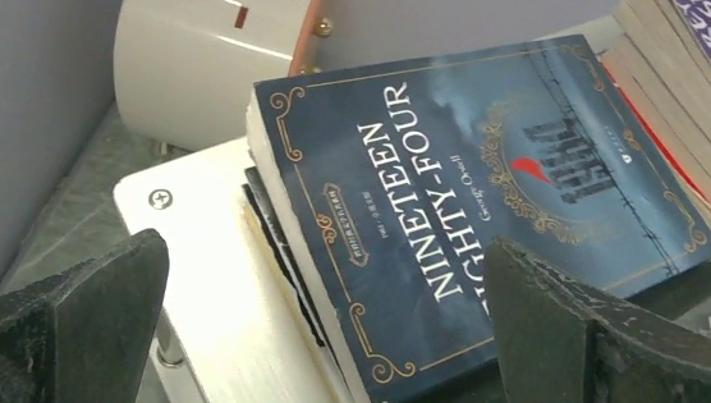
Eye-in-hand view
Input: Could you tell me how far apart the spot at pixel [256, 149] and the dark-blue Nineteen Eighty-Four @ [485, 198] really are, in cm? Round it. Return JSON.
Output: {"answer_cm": 11}
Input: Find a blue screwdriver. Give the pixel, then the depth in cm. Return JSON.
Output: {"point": null, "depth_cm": null}
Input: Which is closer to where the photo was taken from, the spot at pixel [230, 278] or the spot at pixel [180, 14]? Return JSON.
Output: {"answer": "spot at pixel [230, 278]"}
